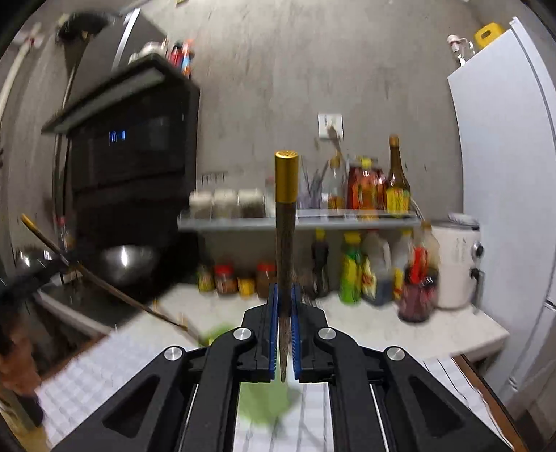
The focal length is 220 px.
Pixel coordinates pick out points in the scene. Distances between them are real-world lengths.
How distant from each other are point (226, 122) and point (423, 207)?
81.9 cm

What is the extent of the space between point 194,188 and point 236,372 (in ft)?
2.784

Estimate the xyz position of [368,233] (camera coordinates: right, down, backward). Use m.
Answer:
(0.303, 0.022, -0.702)

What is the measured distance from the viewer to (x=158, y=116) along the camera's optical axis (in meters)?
0.733

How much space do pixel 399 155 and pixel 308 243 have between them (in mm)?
433

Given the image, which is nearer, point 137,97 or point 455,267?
point 455,267

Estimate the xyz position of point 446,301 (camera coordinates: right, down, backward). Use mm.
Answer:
(548, 239, -539)

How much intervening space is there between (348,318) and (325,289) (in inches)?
6.27

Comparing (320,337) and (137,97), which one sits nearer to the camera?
(320,337)

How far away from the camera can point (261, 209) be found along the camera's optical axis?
712 millimetres

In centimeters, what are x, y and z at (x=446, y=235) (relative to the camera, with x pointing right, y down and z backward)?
(50.2, 2.2, -52.8)

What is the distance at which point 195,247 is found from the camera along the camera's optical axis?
838 mm

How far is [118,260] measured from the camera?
79.0 centimetres

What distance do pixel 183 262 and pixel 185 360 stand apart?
0.880m

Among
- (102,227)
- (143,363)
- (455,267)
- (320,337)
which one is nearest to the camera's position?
(320,337)

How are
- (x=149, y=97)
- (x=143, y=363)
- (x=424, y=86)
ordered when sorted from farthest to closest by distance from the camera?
(x=149, y=97), (x=424, y=86), (x=143, y=363)

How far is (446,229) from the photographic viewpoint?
0.532 meters

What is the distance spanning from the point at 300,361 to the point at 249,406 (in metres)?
0.301

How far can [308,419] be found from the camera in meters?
0.265

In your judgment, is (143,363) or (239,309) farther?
(239,309)

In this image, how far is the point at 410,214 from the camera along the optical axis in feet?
1.992

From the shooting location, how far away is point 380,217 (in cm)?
63.5

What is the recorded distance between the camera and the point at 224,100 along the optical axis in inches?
30.14
